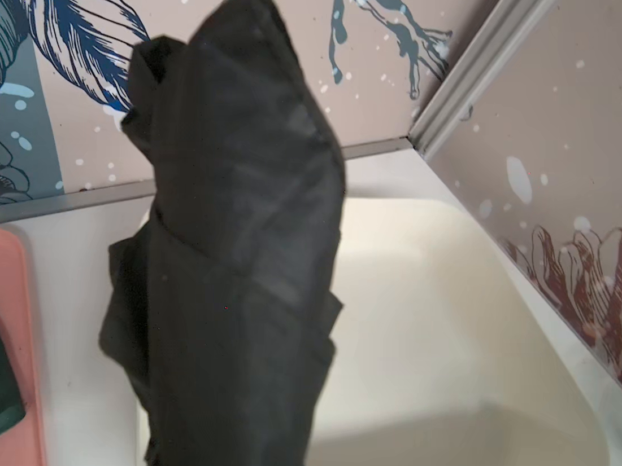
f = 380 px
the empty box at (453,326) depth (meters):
0.472
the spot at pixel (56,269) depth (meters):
0.321
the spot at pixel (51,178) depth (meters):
0.373
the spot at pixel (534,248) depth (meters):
0.630
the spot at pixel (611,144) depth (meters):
0.535
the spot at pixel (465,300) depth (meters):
0.483
